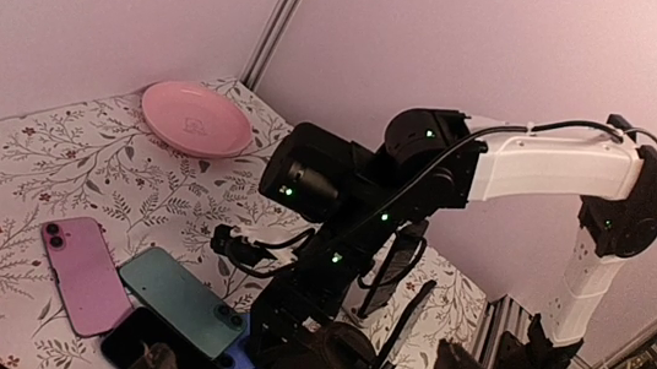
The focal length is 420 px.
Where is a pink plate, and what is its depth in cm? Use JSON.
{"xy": [190, 117], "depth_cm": 70.8}
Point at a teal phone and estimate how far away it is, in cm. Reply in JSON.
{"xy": [163, 283], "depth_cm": 43.2}
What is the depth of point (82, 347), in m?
0.34
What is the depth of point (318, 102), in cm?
87.8
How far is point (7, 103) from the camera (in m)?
0.48
